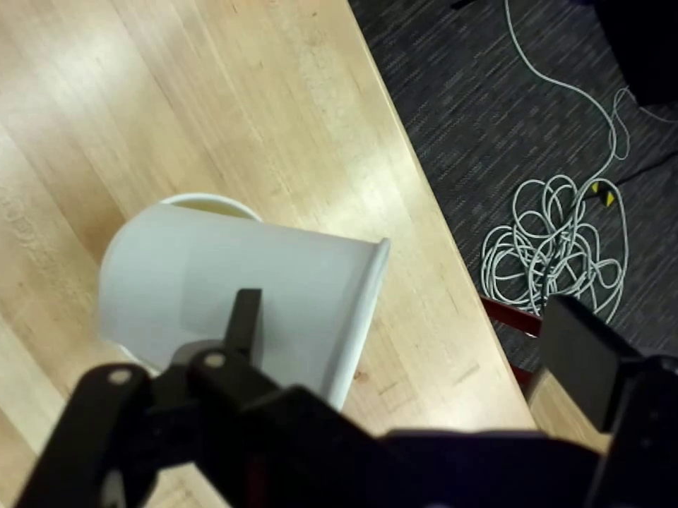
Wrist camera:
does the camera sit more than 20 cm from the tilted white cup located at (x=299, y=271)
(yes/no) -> no
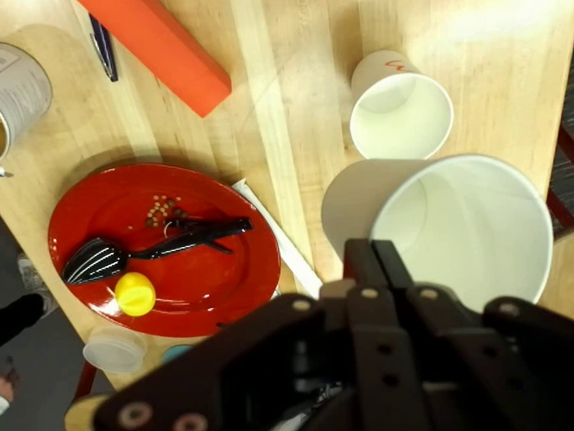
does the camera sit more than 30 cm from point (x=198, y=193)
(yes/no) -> yes
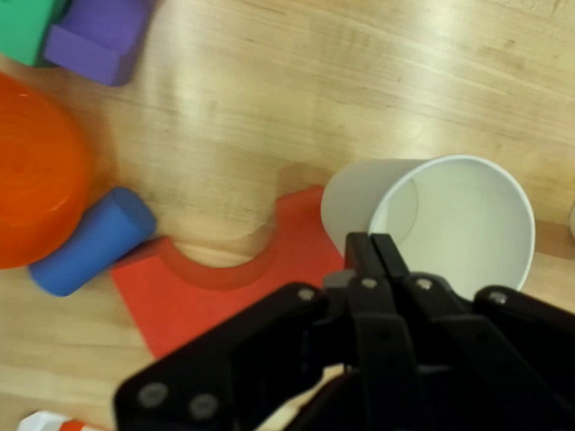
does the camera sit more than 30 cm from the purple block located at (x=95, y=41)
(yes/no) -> no
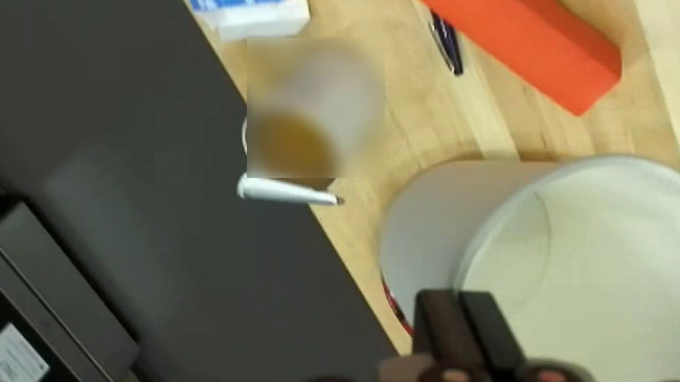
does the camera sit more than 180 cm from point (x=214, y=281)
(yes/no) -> yes
